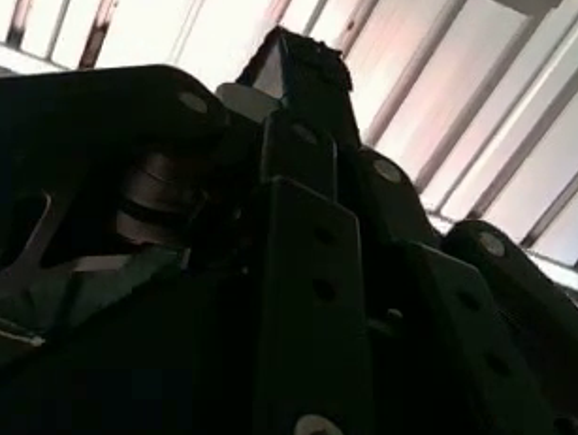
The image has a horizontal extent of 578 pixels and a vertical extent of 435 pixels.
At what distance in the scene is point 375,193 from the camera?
0.121 m

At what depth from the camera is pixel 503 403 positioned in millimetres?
82

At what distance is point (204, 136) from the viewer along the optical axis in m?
0.107

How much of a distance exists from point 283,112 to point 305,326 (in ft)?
0.178

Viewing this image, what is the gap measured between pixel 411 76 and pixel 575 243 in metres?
0.157

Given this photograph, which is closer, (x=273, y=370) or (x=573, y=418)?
(x=273, y=370)

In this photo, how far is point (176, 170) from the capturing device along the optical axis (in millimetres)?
106

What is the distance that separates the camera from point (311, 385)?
0.073m

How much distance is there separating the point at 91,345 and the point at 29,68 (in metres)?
0.354

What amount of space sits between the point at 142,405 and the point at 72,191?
0.114 ft

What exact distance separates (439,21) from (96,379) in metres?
0.340

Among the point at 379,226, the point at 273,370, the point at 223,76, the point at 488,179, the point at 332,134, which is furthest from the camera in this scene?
the point at 488,179

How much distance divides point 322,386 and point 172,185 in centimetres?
4.4

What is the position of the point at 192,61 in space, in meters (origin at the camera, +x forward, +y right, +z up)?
(0.391, -0.051, 0.083)

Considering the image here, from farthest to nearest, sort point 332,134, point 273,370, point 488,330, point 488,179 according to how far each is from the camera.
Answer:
point 488,179, point 332,134, point 488,330, point 273,370

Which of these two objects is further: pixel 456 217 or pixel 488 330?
pixel 456 217

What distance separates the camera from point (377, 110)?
1.343ft

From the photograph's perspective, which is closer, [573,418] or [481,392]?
[481,392]

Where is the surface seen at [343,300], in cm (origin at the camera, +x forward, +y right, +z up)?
(8.7, 0.6, -0.9)

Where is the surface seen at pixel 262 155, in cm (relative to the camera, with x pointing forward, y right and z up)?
(11.3, -0.4, 1.0)

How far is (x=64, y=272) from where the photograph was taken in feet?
0.335

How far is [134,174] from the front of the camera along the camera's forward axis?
4.12 inches

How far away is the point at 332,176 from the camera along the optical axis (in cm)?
11.7
